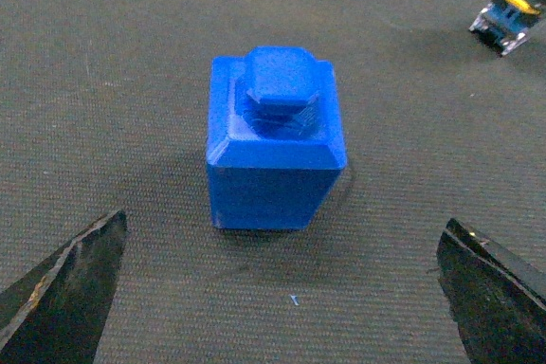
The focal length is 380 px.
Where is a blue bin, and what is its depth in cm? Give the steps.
Pixel: (275, 139)
Edge pixels: (208, 137), (343, 139)
Apparent size = sqrt((343 - 208)**2 + (139 - 137)**2) = 135 px
Actual size ~ 4.5 cm
Depth = focal length * actual size / apparent size = 380 * 4.5 / 135 = 12.7 cm
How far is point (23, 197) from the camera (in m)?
0.185
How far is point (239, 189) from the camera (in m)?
0.139
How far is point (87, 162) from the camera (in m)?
0.197
